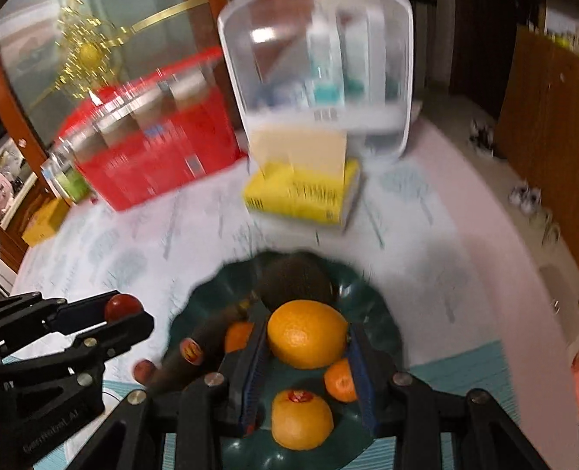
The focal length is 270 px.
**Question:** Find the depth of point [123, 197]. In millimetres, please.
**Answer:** about 425 millimetres

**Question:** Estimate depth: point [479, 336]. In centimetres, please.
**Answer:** about 21 centimetres

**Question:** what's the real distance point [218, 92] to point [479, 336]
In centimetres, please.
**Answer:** about 48 centimetres

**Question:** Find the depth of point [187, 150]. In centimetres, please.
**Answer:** about 40 centimetres

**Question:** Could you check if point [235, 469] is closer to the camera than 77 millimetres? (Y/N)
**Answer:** N

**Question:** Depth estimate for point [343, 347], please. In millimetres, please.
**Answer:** about 105 millimetres

